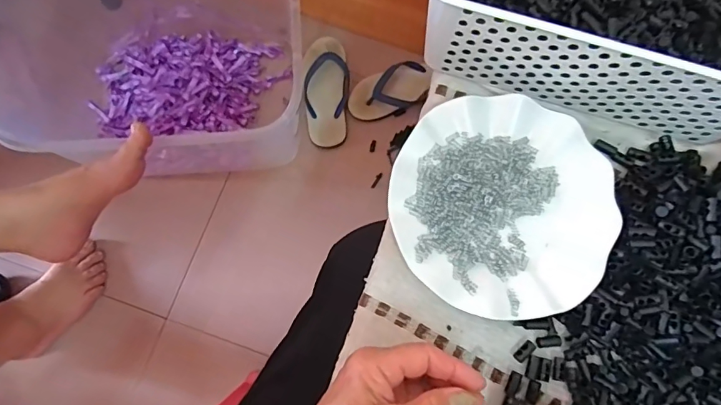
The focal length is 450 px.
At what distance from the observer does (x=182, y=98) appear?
0.878m

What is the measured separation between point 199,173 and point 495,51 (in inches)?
27.01

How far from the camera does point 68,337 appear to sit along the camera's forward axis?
32.45 inches

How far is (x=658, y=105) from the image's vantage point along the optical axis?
35.7 cm

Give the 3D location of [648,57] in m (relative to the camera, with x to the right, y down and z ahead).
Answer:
(0.197, -0.099, 0.304)

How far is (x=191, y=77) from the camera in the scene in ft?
2.898

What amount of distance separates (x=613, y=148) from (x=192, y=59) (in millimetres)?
805

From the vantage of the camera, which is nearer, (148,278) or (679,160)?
(679,160)

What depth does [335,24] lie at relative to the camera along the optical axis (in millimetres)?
917

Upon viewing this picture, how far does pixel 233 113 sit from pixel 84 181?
362 mm

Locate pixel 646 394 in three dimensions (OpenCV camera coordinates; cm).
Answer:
(22.2, 15.0, 34.0)

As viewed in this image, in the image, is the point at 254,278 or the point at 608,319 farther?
the point at 254,278

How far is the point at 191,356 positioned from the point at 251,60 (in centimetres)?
60.1

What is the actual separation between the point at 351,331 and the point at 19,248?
46.3 centimetres

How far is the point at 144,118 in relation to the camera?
87.7 centimetres

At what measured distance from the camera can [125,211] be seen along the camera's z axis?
897 millimetres

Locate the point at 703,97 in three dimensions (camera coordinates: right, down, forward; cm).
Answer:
(25.4, -7.7, 32.8)

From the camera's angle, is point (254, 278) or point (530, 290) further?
point (254, 278)

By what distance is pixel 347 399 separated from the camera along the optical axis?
0.280 metres

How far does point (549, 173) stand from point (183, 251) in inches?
28.23

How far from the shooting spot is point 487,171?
14.96 inches
